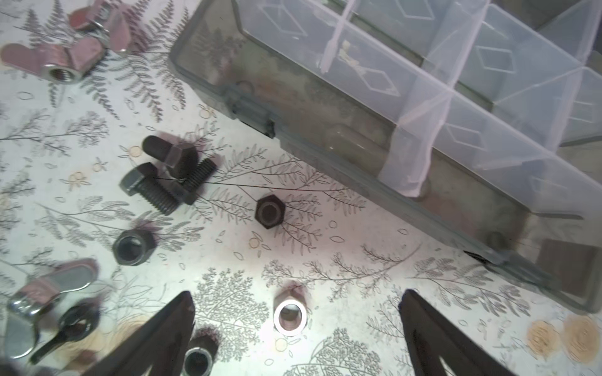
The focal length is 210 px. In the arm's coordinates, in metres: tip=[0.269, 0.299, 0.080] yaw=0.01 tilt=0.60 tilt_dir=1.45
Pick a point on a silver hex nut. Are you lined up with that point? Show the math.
Silver hex nut: at (290, 315)
Where the gripper would land if lowered straight down: (287, 266)
Gap right in the picture ≈ 0.003 m
Gap up in the picture ≈ -0.033 m
Picture right, in the arm's axes = (cos(yaw), sin(yaw)) = (cos(0.01), sin(0.01)) = (1.000, 0.010)
Picture up, in the arm's axes = (-sin(yaw), cos(yaw)) = (-0.010, 1.000)
Move = gap right × picture right + gap up × picture up = 0.003 × (1.000, 0.010) + (-0.033) × (-0.010, 1.000) = (0.003, -0.033) m
Target = tip + move = (0.269, 0.299) + (0.003, -0.033) = (0.272, 0.266) m
Distance to move = √(0.003² + (-0.033)²) = 0.033 m
Lined up (within 0.02 m)? 0.033 ≥ 0.02, so no
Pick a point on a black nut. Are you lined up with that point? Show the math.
Black nut: at (270, 211)
Where the gripper would land if lowered straight down: (287, 266)
Gap right in the picture ≈ -0.014 m
Gap up in the picture ≈ 0.038 m
Picture right, in the arm's axes = (cos(yaw), sin(yaw)) = (cos(0.01), sin(0.01)) = (1.000, 0.010)
Picture up, in the arm's axes = (-sin(yaw), cos(yaw)) = (-0.010, 1.000)
Move = gap right × picture right + gap up × picture up = -0.014 × (1.000, 0.010) + 0.038 × (-0.010, 1.000) = (-0.014, 0.038) m
Target = tip + move = (0.269, 0.299) + (-0.014, 0.038) = (0.255, 0.337) m
Distance to move = √((-0.014)² + 0.038²) = 0.040 m
Lined up (within 0.02 m)? 0.040 ≥ 0.02, so no
